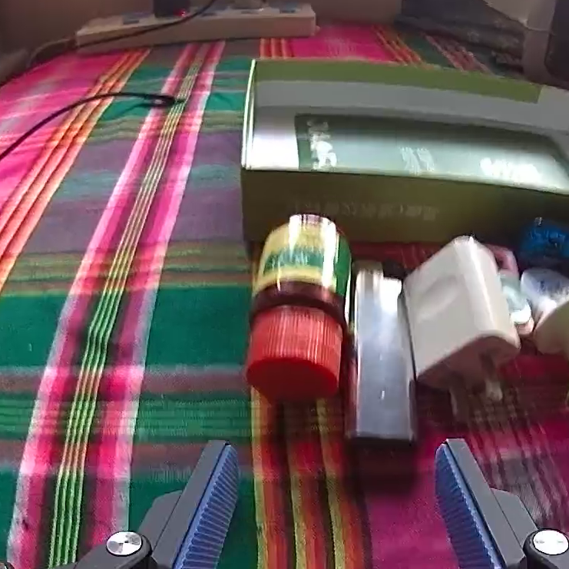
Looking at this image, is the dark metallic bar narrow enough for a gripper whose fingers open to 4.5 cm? Yes.
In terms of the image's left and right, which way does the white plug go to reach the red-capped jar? left
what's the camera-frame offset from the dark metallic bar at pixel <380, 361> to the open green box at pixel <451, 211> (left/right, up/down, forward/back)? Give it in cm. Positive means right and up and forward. +3.5, +5.9, +4.3
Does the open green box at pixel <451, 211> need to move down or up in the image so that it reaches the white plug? down
